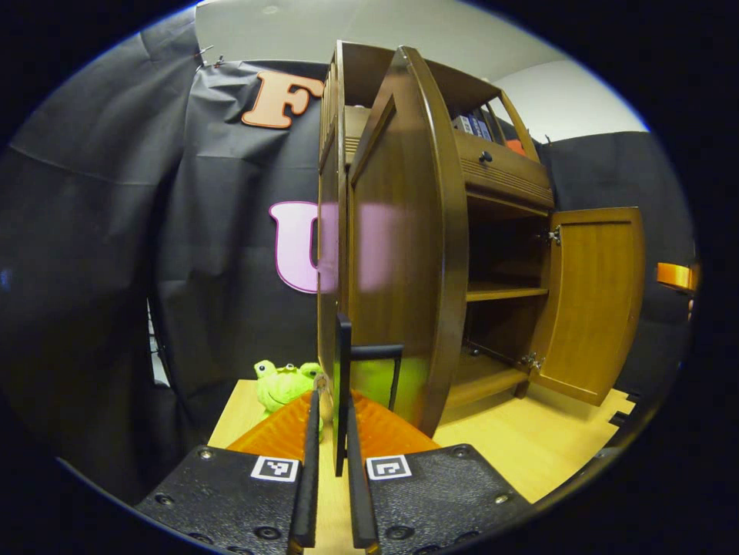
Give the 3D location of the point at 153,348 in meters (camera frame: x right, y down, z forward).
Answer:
(-0.470, 0.181, 0.367)

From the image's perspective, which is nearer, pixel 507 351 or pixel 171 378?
pixel 171 378

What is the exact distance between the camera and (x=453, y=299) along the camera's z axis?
118mm

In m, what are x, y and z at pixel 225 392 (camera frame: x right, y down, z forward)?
(-0.397, 0.378, 0.541)

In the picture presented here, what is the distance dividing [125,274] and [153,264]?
9.2cm

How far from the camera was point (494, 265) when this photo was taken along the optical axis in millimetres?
732

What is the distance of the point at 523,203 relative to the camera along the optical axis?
0.453m

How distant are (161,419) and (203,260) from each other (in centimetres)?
48.3

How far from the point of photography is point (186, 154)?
1.279 feet

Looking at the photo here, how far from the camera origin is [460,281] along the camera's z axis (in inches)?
4.66

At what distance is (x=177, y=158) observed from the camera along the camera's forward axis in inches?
14.19

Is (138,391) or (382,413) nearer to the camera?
(382,413)

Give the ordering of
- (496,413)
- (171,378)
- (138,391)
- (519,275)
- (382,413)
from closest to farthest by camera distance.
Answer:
(382,413), (138,391), (171,378), (496,413), (519,275)

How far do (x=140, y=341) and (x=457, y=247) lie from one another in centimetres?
56.9

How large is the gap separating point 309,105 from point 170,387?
1069mm

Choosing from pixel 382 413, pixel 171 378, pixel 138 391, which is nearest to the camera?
pixel 382 413

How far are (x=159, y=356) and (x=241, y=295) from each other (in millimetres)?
292

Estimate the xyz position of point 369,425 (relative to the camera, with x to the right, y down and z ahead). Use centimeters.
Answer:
(0.3, 7.5, 9.3)

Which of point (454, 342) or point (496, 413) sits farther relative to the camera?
point (496, 413)

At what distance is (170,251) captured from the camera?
0.392 meters

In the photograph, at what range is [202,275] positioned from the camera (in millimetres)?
474

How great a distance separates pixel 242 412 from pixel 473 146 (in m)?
0.850

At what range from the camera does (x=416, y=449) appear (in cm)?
7.2
